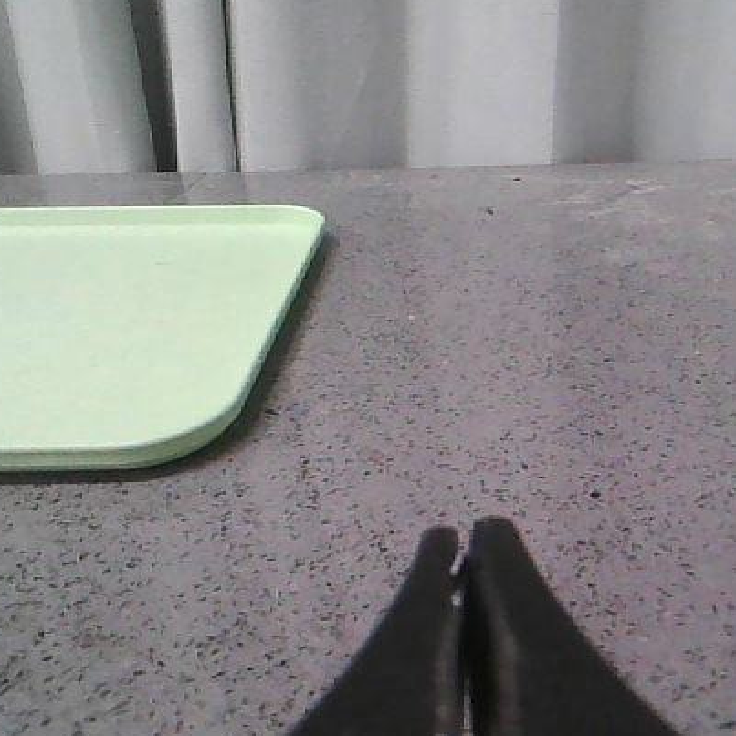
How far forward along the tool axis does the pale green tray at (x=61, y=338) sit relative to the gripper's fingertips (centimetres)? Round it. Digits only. 27
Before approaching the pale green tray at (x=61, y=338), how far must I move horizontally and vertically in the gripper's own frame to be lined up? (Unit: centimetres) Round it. left: 18 and down: 6
